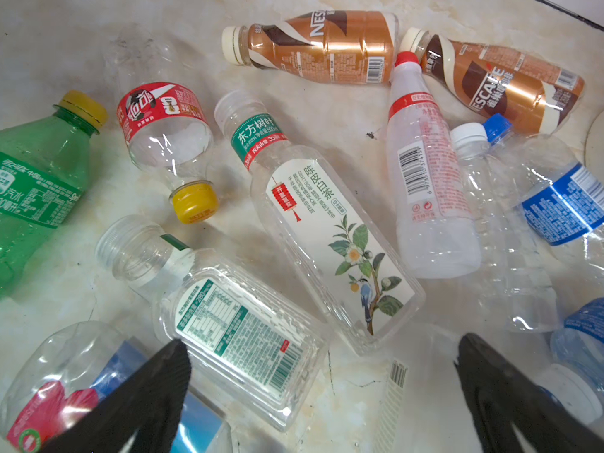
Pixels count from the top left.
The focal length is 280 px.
[INFO] end effector lateral offset to the green bottle at column 9, row 195: Left: 204 millimeters.
[INFO] end effector lateral offset to the white red-capped bottle at column 437, row 236: Right: 80 millimeters.
[INFO] end effector lateral offset to the red label at column 156, row 102: Left: 118 millimeters.
[INFO] end effector lateral offset to the hibiscus-label bottle at column 363, row 286: Right: 27 millimeters.
